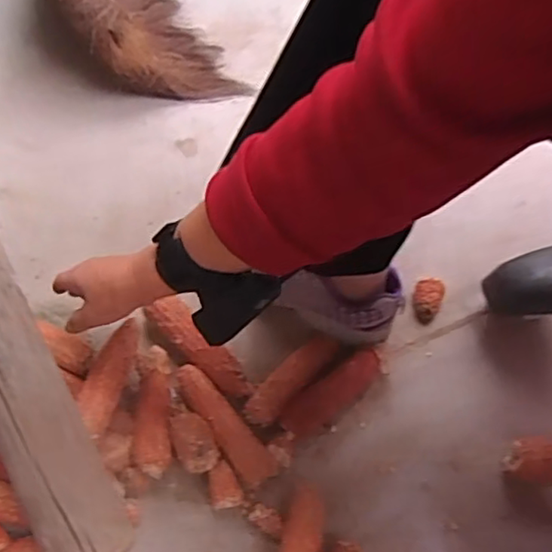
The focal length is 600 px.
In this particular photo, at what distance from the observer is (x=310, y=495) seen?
0.55 meters

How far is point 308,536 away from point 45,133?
1.839 feet

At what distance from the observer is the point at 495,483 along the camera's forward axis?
2.004ft

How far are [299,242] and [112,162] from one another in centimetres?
41.8

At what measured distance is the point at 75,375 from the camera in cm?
57.5

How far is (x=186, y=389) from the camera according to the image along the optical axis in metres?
0.59

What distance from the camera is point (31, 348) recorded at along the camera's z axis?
1.542 feet

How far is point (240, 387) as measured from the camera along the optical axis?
0.60 m

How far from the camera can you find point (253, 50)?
851mm

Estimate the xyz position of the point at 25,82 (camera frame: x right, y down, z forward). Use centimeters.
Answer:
(-32.1, -23.4, 78.2)

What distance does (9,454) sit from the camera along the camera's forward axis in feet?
1.42

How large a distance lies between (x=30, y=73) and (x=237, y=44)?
0.27m

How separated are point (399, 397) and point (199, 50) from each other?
0.50m

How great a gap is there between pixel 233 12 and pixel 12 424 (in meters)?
0.64

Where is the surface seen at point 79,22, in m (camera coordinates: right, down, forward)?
(-0.223, -0.268, 0.710)

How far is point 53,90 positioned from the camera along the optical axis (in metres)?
0.78

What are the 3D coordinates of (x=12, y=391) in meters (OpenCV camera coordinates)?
(-0.213, 0.092, 0.446)
